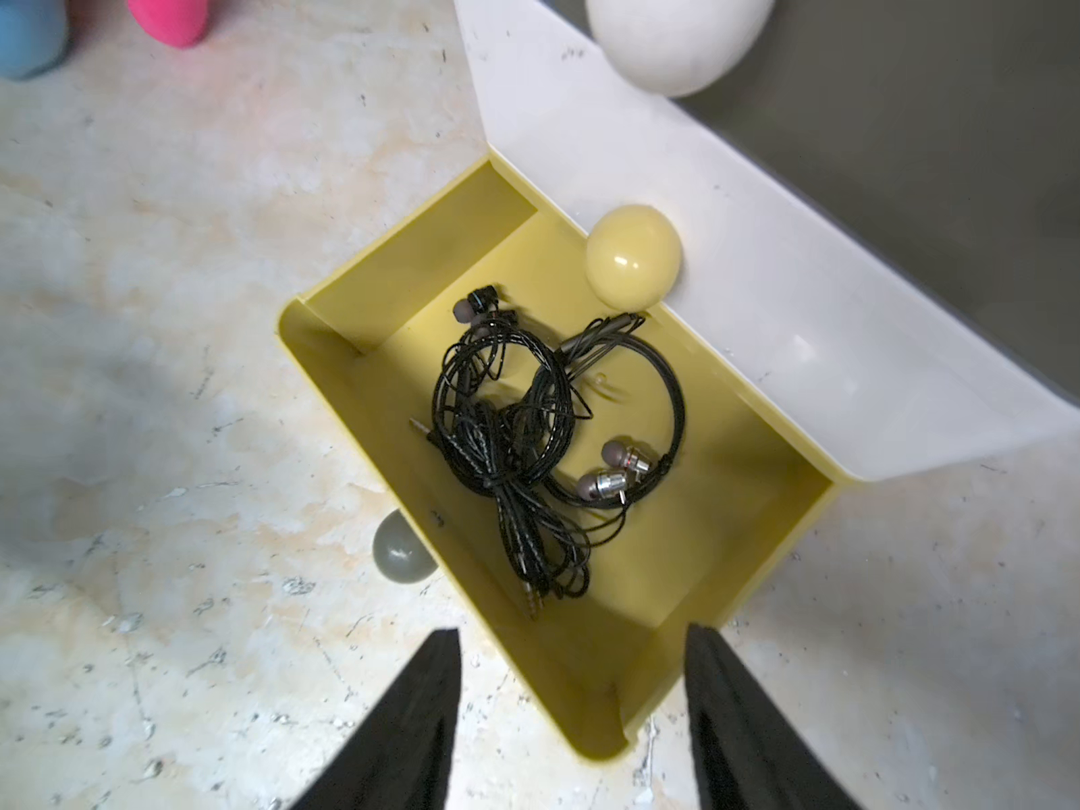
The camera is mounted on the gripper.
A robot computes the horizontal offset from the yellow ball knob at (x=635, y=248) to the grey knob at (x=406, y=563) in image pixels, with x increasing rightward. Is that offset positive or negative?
Negative.
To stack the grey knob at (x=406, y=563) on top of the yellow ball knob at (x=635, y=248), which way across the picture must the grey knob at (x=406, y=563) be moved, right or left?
Right.
